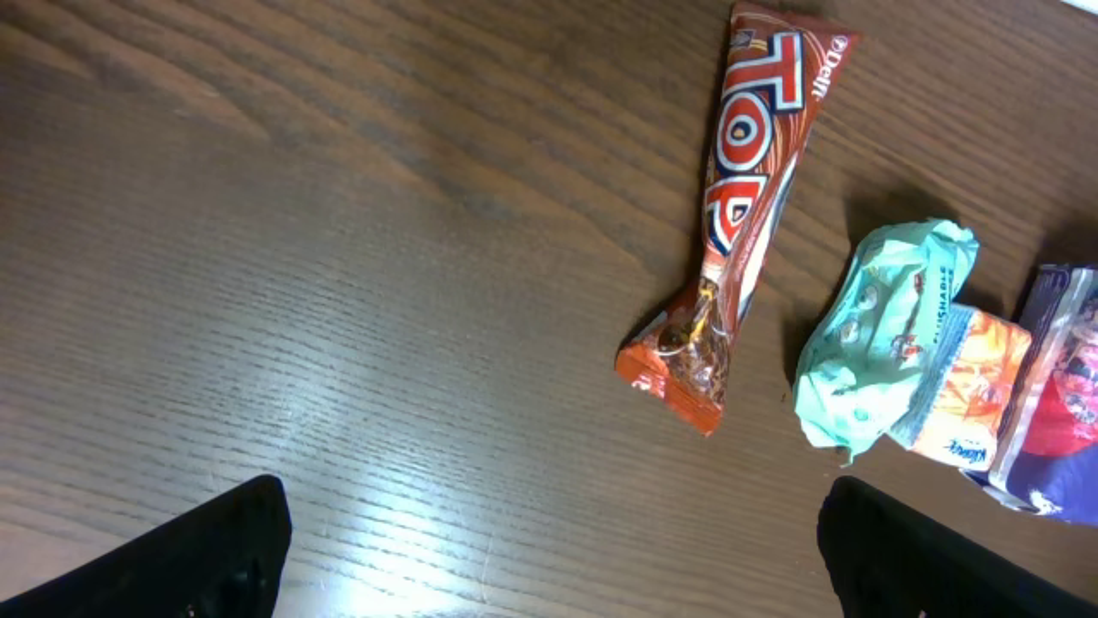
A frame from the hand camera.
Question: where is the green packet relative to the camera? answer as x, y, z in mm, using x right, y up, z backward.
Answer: 137, -15, -241

